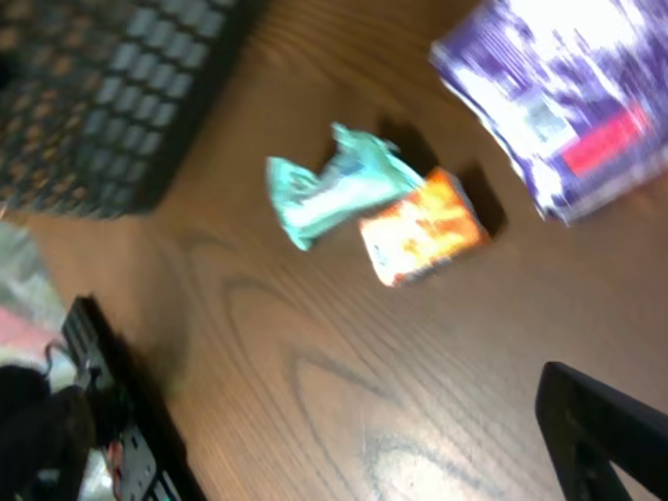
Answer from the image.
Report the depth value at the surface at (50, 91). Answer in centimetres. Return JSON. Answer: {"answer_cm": 39.5}
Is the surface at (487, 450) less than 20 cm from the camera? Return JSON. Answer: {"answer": false}
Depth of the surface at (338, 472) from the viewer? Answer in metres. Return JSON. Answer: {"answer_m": 0.331}
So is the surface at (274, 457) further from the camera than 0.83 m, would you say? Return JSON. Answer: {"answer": false}
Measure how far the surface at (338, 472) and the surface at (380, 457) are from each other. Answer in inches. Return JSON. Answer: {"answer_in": 1.5}
